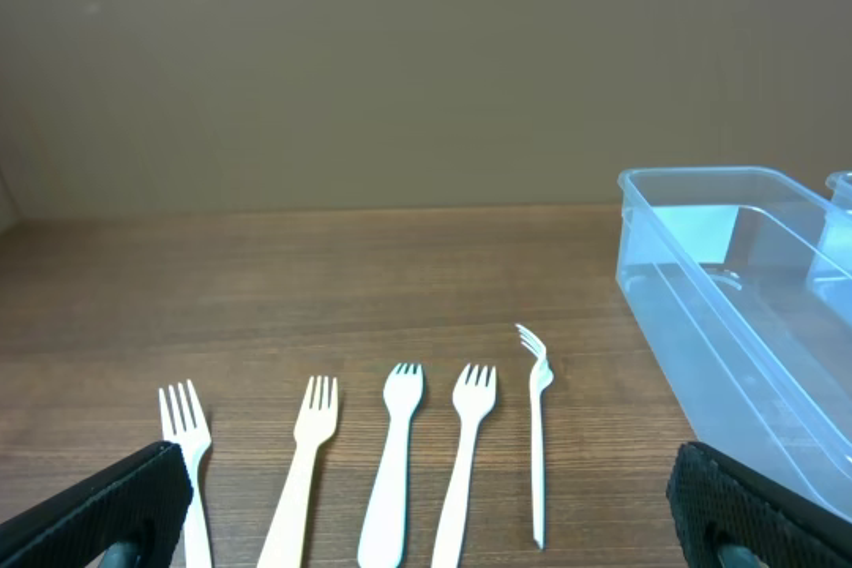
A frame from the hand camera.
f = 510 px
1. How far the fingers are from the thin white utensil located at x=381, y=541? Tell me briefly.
About 7.5 in.
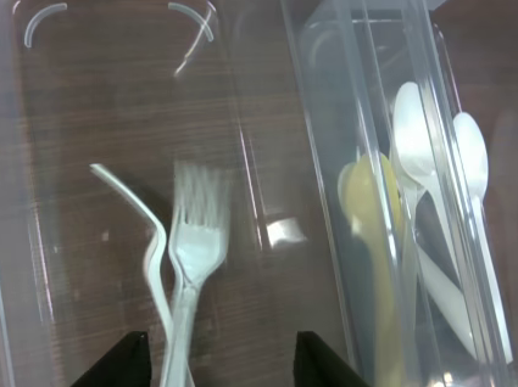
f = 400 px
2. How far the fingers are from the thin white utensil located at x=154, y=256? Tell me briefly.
About 4.6 in.
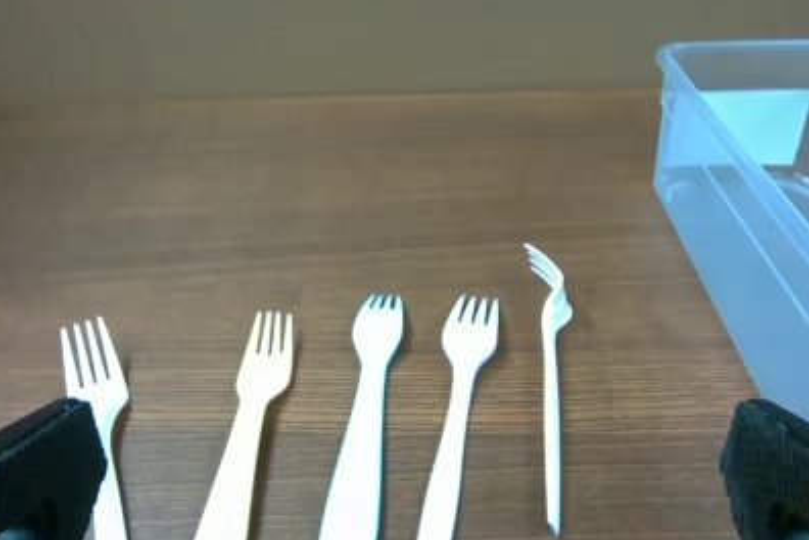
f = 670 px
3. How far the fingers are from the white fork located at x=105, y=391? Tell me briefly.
About 11.0 in.
